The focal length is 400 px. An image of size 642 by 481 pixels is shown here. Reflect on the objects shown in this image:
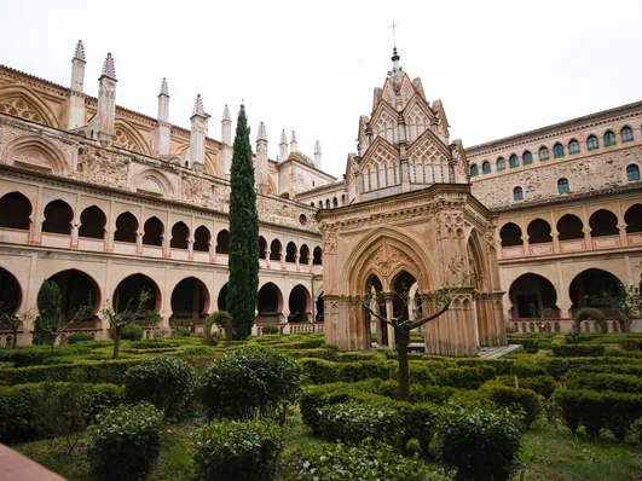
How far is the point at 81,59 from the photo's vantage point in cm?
2903

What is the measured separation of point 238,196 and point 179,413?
632 inches

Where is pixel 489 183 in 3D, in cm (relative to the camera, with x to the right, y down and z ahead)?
(1334, -458, 3212)

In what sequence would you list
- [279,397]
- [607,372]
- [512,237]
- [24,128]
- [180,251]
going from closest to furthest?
[279,397] → [607,372] → [24,128] → [180,251] → [512,237]

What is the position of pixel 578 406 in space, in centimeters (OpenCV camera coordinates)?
(441, 285, 696)

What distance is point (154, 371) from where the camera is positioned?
23.4 feet

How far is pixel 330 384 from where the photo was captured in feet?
26.4

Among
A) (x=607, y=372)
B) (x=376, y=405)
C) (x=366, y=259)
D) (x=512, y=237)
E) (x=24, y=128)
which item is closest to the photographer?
(x=376, y=405)

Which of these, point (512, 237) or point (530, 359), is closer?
point (530, 359)

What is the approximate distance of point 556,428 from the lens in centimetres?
745

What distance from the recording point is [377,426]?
519cm

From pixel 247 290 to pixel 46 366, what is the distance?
11.9m

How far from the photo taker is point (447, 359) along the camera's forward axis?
36.5ft

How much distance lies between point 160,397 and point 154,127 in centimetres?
3139

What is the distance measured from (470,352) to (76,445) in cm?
1038

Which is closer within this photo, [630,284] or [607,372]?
[607,372]

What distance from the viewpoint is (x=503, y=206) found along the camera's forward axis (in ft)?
101

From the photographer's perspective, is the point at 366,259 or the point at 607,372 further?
the point at 366,259

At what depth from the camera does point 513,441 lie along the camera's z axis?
4554 millimetres

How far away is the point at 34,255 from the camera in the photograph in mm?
19343

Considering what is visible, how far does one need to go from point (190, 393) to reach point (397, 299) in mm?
12011

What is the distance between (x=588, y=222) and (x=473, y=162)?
33.3 ft

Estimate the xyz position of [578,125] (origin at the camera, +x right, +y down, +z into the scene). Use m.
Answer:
(18.25, -8.20, 28.76)
